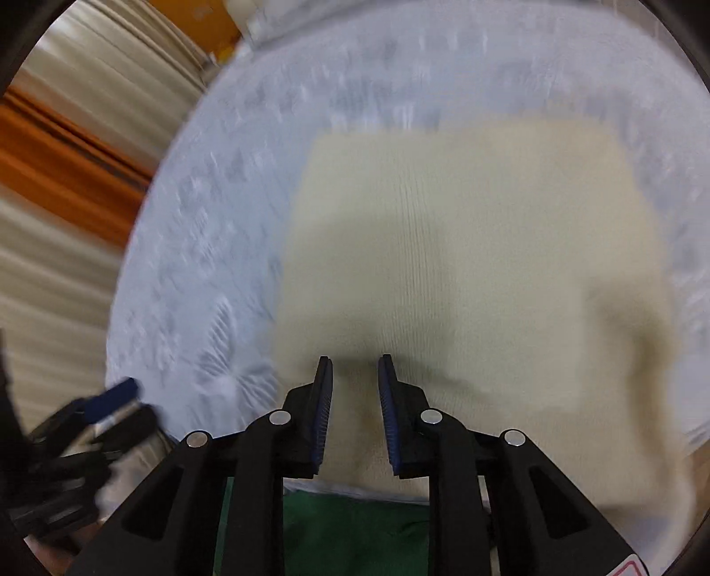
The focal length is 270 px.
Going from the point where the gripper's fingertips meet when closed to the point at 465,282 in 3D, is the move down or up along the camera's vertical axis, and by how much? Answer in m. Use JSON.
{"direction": "up", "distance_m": 0.048}

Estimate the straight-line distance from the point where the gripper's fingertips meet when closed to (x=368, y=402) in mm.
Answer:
79

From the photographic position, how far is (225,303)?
289 millimetres

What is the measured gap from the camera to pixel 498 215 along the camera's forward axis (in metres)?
0.191

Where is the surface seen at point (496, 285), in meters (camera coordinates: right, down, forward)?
(0.101, -0.009, 0.179)

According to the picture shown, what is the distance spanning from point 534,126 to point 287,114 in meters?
0.359

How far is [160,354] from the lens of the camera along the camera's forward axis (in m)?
0.329

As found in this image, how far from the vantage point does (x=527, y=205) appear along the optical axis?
182 millimetres

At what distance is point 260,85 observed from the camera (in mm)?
478

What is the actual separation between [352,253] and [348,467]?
0.177m

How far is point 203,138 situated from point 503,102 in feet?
2.039

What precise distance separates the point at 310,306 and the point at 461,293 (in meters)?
0.127

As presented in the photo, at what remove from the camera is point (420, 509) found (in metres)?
0.157

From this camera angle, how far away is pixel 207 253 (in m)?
0.331

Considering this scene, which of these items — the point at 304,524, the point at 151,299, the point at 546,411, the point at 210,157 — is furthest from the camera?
the point at 210,157

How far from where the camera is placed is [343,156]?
0.272 meters

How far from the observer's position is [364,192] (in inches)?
9.56

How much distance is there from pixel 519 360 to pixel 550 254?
0.269 ft

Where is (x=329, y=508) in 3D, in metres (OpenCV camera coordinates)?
(-0.024, 0.182, 0.185)

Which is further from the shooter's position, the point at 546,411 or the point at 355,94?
the point at 355,94

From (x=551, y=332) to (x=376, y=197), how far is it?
182mm

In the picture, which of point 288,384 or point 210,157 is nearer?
point 288,384

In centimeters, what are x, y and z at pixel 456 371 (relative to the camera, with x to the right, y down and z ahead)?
(6.9, 5.0, 17.6)

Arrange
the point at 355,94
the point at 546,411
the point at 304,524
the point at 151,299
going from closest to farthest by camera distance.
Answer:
the point at 546,411 < the point at 304,524 < the point at 355,94 < the point at 151,299

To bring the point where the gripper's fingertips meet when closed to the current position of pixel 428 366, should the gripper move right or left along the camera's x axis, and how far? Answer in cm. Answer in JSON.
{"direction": "right", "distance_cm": 5.0}

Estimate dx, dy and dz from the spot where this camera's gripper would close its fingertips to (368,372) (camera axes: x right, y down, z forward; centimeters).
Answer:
(0.8, 2.0, 7.3)
